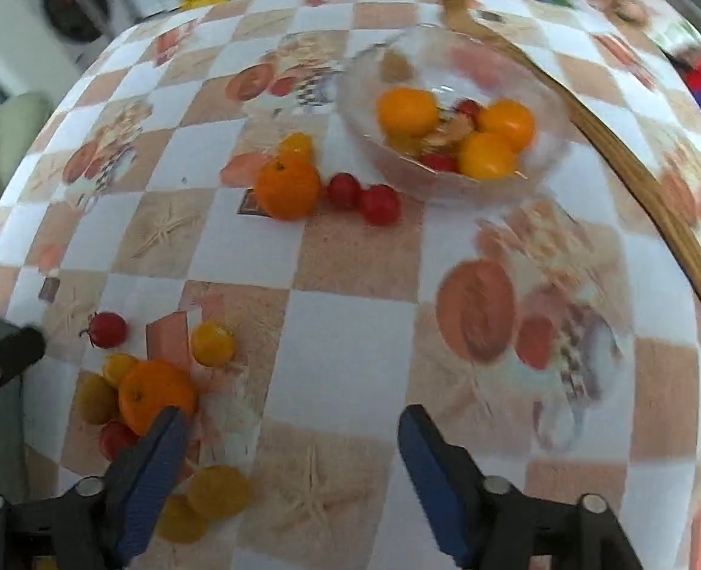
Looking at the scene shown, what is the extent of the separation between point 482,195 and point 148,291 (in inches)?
7.60

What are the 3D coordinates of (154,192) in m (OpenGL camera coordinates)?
(-0.135, 0.068, -0.227)

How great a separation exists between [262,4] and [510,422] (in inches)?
18.12

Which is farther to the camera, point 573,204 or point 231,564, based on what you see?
point 573,204

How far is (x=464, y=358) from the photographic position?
0.163 m

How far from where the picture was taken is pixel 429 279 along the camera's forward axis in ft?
0.591

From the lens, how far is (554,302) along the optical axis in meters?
0.169

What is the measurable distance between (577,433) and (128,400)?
21.1 centimetres

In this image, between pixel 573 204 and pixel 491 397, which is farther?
pixel 573 204

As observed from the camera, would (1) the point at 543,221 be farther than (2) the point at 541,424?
Yes

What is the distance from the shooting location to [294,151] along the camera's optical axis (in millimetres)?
198

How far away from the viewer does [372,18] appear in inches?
11.43

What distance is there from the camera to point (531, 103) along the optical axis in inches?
7.08

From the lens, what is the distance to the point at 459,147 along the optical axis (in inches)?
7.10

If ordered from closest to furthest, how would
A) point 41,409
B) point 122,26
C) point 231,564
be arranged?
point 231,564
point 41,409
point 122,26

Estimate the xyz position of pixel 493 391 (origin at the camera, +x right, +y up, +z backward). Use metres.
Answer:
(0.067, -0.046, -0.155)

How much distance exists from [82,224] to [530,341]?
0.307 m

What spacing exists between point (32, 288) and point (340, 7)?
1.285ft

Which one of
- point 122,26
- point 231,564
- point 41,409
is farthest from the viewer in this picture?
point 122,26

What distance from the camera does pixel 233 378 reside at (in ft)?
0.557

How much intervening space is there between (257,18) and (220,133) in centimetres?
19.4

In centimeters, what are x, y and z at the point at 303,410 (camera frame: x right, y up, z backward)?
(-2.1, -5.7, -16.1)

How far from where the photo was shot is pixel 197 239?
0.205 meters
